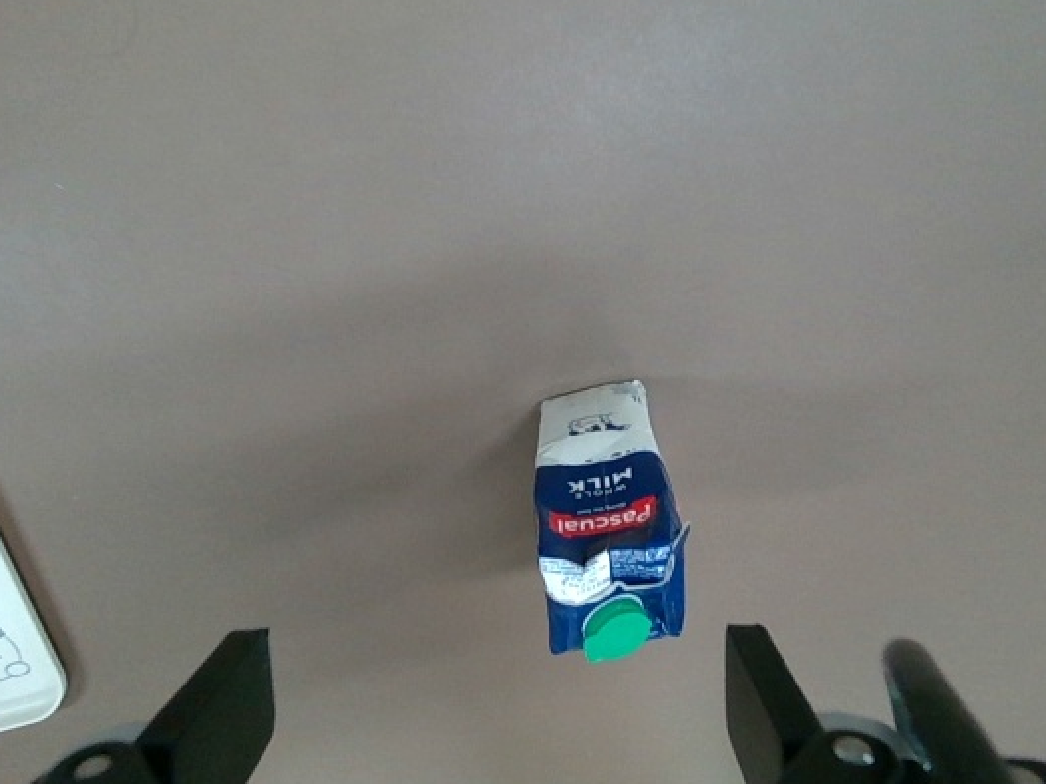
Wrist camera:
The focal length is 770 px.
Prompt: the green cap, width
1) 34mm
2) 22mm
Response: 1)

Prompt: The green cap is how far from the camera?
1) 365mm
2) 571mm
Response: 1)

